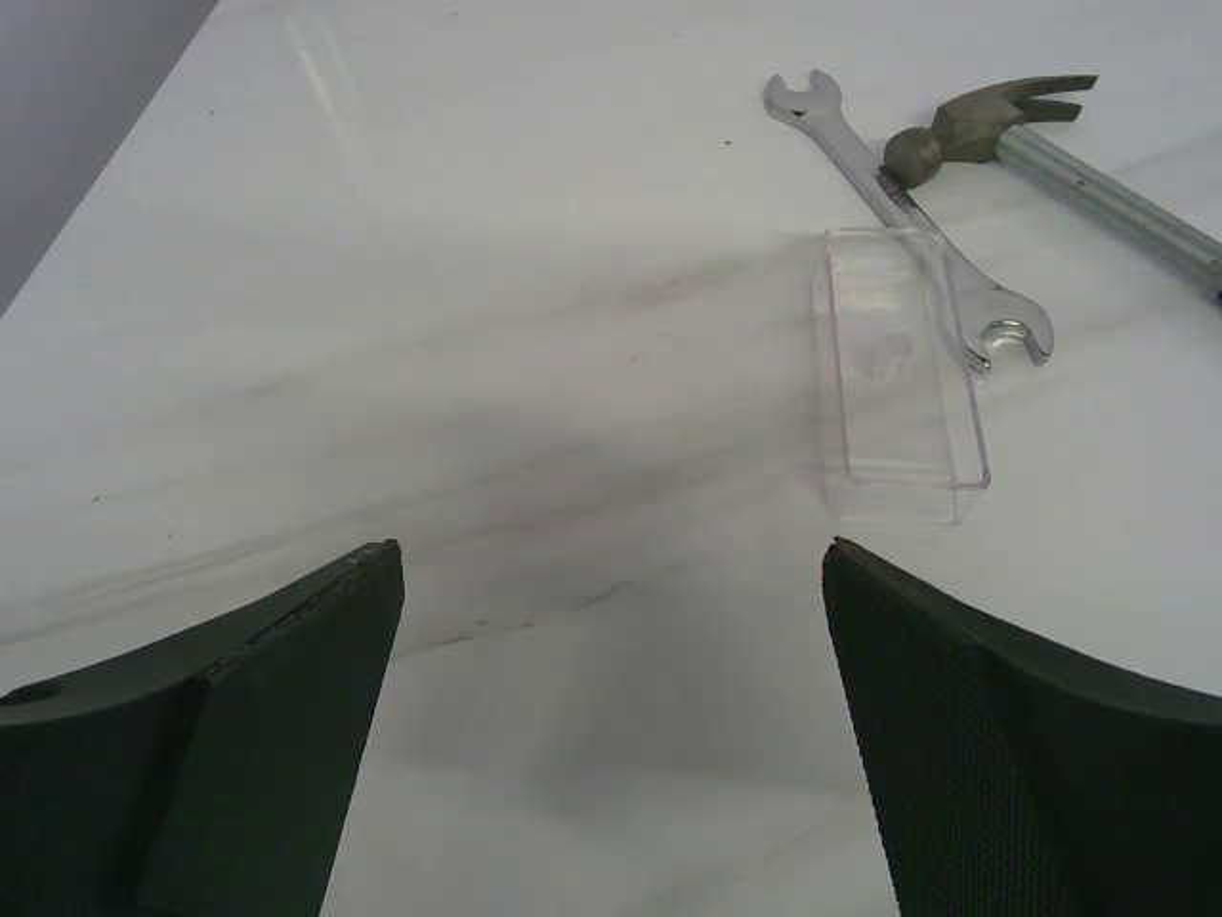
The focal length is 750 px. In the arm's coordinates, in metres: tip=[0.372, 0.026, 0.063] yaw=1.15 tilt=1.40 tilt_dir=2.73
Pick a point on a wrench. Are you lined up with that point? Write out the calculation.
Wrench: at (898, 201)
Spot straight below the gripper: (592, 635)
Gap right in the picture ≈ 0.108 m
Gap up in the picture ≈ 0.153 m
Picture right, in the arm's axes = (cos(yaw), sin(yaw)) = (cos(1.15), sin(1.15)) = (0.408, 0.913)
Picture up, in the arm's axes = (-sin(yaw), cos(yaw)) = (-0.913, 0.408)
Move = gap right × picture right + gap up × picture up = 0.108 × (0.408, 0.913) + 0.153 × (-0.913, 0.408) = (-0.096, 0.161) m
Target = tip + move = (0.372, 0.026) + (-0.096, 0.161) = (0.276, 0.187) m
Distance to move = √((-0.096)² + 0.161²) = 0.187 m
Lined up (within 0.02 m)? 0.187 ≥ 0.02, so no
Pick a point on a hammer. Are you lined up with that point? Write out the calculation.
Hammer: at (993, 119)
Spot straight below the gripper: (592, 635)
Gap right in the picture ≈ 0.142 m
Gap up in the picture ≈ 0.177 m
Picture right, in the arm's axes = (cos(yaw), sin(yaw)) = (cos(1.15), sin(1.15)) = (0.408, 0.913)
Picture up, in the arm's axes = (-sin(yaw), cos(yaw)) = (-0.913, 0.408)
Move = gap right × picture right + gap up × picture up = 0.142 × (0.408, 0.913) + 0.177 × (-0.913, 0.408) = (-0.104, 0.202) m
Target = tip + move = (0.372, 0.026) + (-0.104, 0.202) = (0.268, 0.228) m
Distance to move = √((-0.104)² + 0.202²) = 0.227 m
Lined up (within 0.02 m)? 0.227 ≥ 0.02, so no
